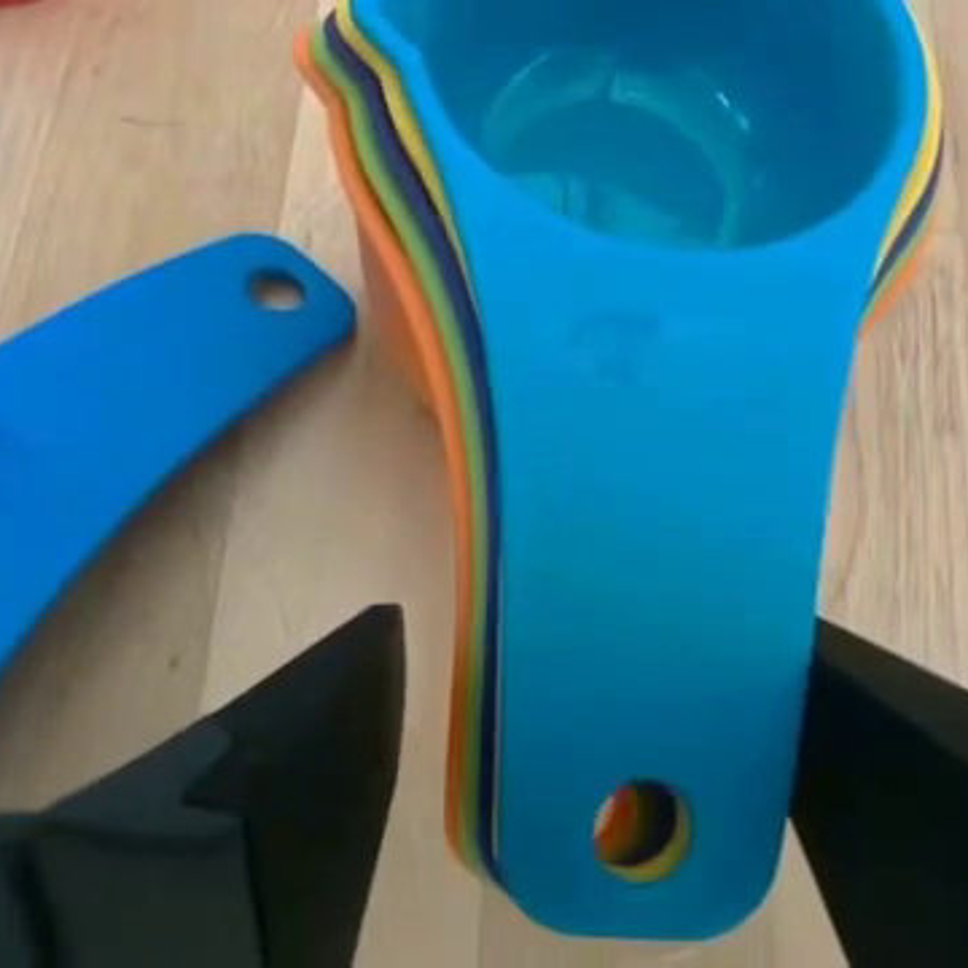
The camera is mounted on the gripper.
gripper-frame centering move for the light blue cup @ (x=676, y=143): Right: 1.6 centimeters; up: 5.9 centimeters
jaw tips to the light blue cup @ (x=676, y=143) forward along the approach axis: 4.0 centimeters
